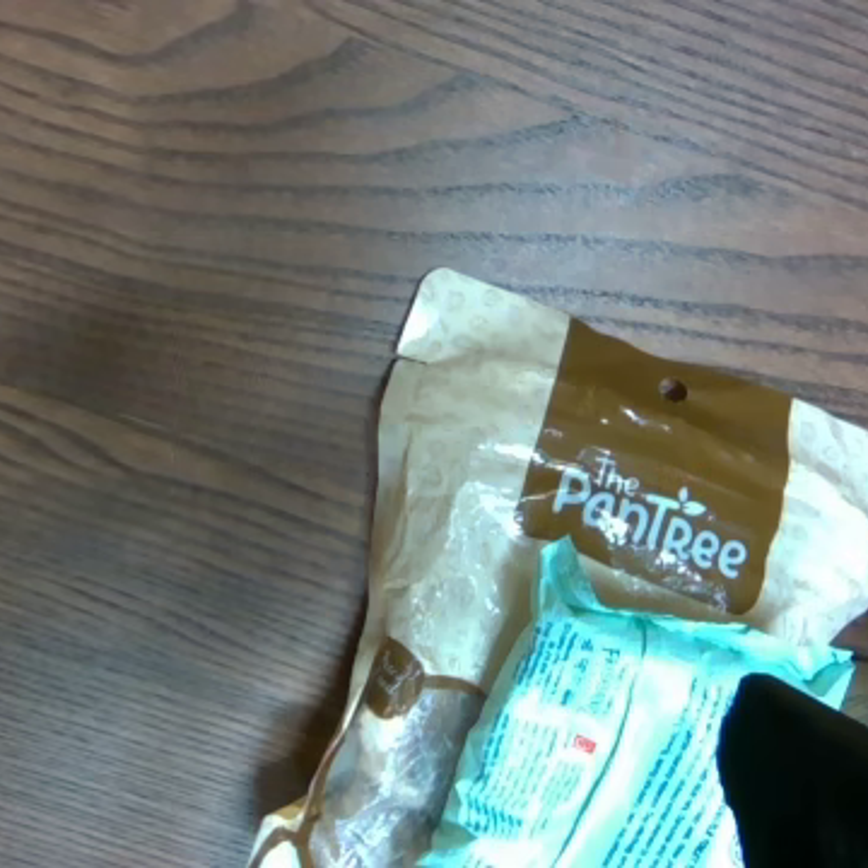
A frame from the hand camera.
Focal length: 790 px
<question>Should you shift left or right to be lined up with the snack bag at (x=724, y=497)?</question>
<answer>Right.</answer>
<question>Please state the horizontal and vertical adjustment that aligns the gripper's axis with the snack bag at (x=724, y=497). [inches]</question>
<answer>Right by 4.2 in, then down by 1.4 in.</answer>
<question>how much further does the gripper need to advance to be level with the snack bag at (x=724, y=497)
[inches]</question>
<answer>4.3 in.</answer>
